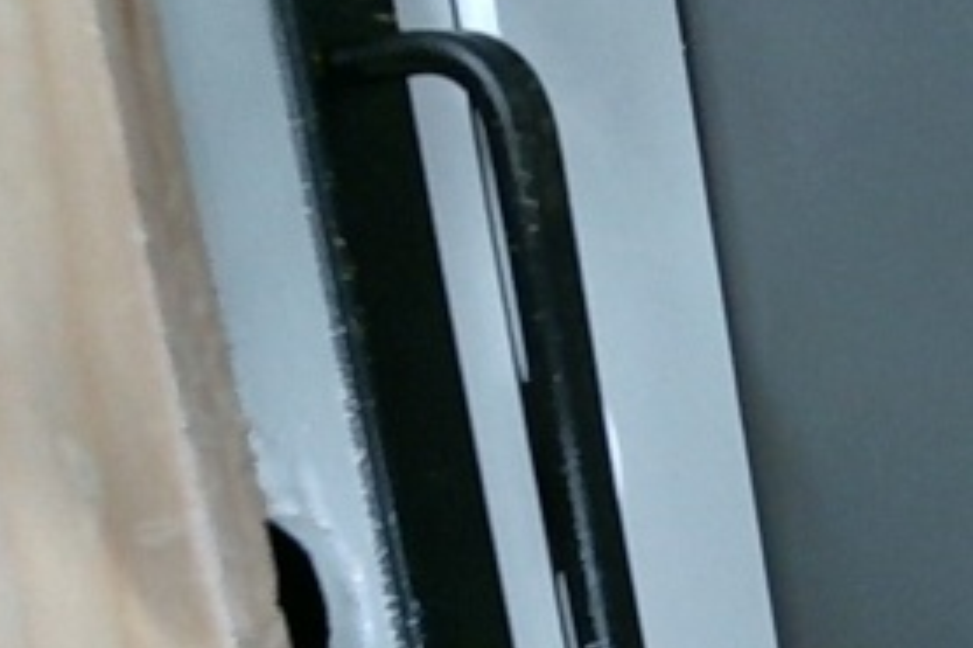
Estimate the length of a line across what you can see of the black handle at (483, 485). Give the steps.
Physical size ≈ 3.7 cm
Endpoints: (381, 506), (608, 460)
Size in the image = √((608 − 381)² + (506 − 460)²) = 232 px
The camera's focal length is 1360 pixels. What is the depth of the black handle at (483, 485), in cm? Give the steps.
Depth = focal length × physical size ÷ size in the image = 1360 × 3.7 ÷ 232 = 21.7 cm
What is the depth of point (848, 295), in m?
0.36
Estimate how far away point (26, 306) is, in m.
0.18
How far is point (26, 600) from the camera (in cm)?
19.7
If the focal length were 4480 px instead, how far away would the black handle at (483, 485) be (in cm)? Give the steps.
Depth = focal length × physical size ÷ size in the image = 4480 × 3.7 ÷ 232 = 71.4 cm
